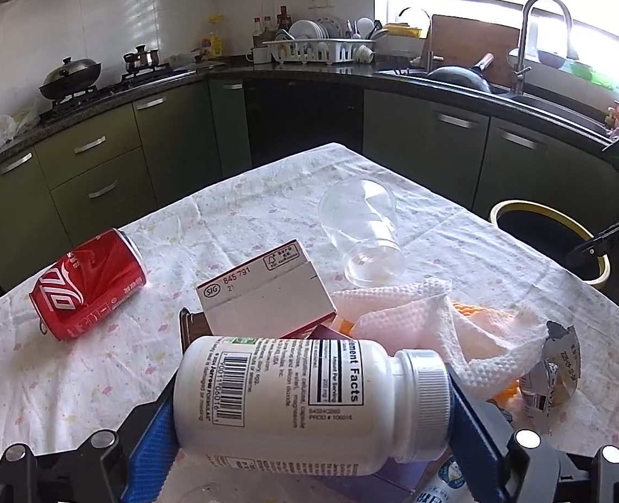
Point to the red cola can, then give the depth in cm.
<89, 290>, 24.9 centimeters
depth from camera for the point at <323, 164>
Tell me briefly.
Close to 49.1 centimeters.
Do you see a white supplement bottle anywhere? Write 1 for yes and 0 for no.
1
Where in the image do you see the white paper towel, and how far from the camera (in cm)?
<417, 323>, 19.1 centimeters
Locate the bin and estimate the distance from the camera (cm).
<554, 222>, 51.6 centimeters
